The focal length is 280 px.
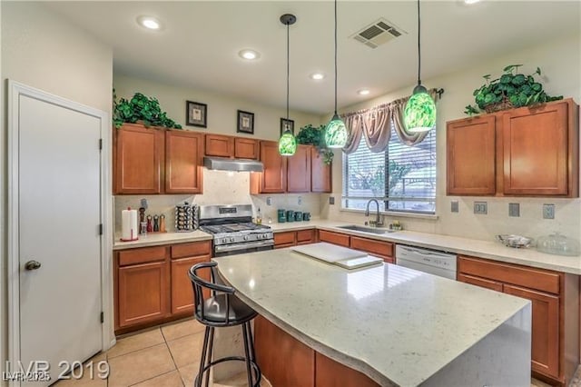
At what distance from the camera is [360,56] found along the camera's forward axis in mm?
2855

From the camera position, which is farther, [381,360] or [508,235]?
[508,235]

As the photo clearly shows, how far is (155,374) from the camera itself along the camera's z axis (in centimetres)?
223

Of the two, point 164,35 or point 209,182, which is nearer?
point 164,35

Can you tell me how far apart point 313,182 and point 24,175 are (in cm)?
353

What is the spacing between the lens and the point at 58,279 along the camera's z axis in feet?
7.13

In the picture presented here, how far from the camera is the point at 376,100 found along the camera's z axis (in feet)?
13.5

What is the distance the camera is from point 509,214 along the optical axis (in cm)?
279

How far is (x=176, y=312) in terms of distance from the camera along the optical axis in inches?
120

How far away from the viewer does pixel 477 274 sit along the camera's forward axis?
8.03 feet

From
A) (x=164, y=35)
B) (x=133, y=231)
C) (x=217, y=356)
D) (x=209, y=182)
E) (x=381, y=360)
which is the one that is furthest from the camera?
(x=209, y=182)

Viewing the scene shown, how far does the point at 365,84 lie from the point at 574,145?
2.18 metres

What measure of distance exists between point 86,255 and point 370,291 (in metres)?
2.38

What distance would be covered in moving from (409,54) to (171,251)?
322 centimetres

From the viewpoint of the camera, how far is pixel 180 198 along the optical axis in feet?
12.0

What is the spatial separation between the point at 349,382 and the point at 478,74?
130 inches

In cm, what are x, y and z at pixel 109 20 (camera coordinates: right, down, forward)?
(-146, -139, 223)

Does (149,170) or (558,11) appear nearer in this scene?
(558,11)

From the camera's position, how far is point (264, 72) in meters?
3.21

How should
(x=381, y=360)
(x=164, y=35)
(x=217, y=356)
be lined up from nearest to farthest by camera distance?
(x=381, y=360), (x=217, y=356), (x=164, y=35)

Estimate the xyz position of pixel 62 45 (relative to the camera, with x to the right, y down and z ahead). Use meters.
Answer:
(-1.82, -1.18, 2.21)

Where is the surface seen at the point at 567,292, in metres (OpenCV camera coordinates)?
(2.05, 0.74, 2.05)

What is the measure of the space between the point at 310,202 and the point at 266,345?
128 inches
